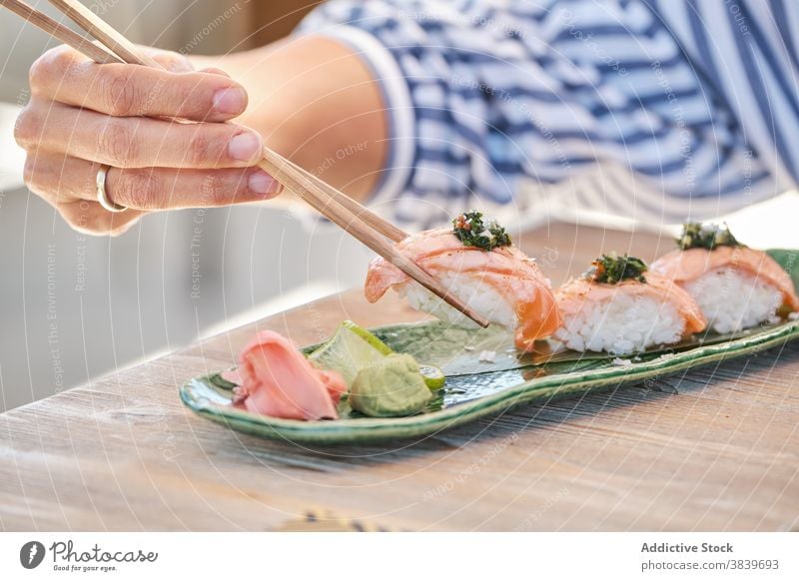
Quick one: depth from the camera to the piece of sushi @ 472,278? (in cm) 56.0 cm
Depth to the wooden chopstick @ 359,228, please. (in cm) 53.5 cm
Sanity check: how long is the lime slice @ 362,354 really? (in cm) 4.7 cm
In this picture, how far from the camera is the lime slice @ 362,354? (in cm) 53.1 cm
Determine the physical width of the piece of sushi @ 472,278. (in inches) 1.6 in
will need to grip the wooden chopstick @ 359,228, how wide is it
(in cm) 0.6 cm
